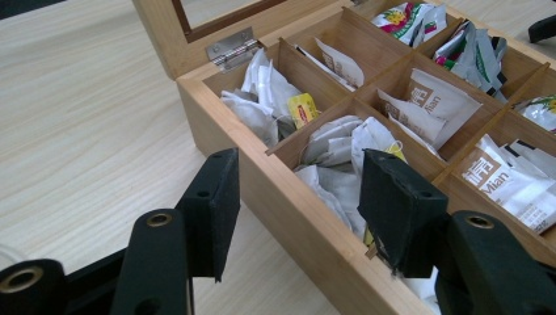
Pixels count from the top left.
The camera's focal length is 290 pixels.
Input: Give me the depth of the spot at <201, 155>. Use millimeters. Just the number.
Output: 239
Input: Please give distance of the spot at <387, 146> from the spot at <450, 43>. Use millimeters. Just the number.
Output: 112
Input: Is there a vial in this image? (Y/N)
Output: N
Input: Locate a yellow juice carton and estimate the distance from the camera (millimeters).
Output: Not visible
